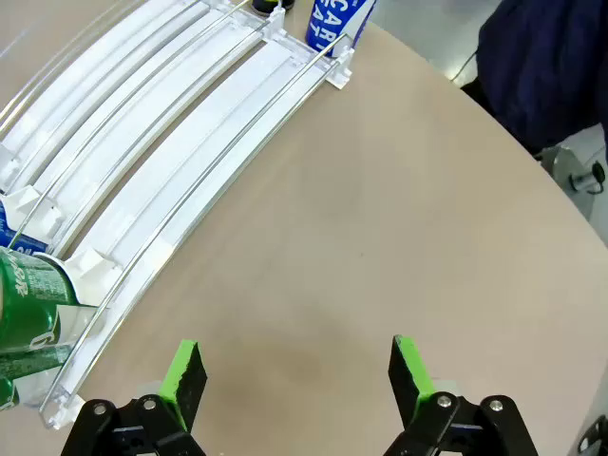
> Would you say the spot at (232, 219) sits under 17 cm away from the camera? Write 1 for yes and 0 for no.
0
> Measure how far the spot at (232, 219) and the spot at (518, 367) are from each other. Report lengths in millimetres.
298 mm
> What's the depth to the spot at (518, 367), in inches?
10.8 in
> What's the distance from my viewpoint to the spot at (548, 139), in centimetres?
56.7 cm
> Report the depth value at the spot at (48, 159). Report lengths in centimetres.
23.3 cm
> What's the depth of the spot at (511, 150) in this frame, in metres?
0.321 m
